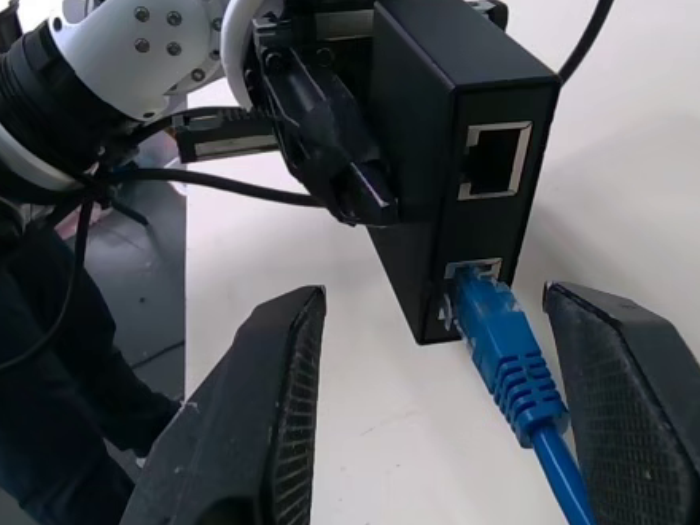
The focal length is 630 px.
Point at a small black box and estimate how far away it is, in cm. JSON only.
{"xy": [463, 104], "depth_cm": 10.7}
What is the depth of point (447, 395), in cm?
23.0
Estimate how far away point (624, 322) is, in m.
0.077
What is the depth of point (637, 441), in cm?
6.8
